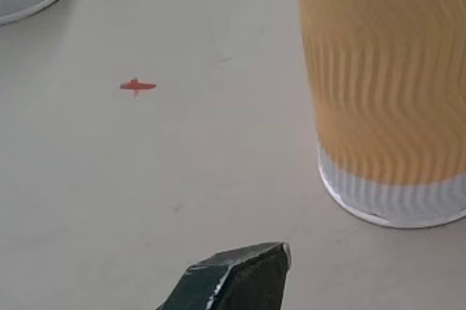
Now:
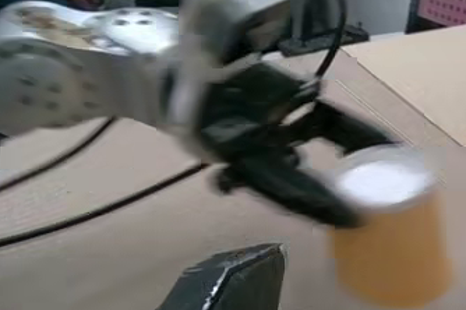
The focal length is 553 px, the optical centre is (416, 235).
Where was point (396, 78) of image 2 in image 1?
out of view
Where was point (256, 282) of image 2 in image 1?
on the gripper
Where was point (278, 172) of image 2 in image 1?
out of view
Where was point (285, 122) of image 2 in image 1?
out of view
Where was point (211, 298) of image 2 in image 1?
on the gripper
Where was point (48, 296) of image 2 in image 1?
out of view
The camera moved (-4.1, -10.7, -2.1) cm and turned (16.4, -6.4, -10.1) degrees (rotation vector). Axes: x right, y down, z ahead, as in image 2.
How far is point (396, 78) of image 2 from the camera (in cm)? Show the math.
Same point in image 1: out of view, so can't triangulate
Depth ≈ 67.0 cm
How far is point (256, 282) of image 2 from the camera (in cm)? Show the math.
Same point in image 1: it moves with the camera, so can't triangulate
Depth ≈ 8.3 cm
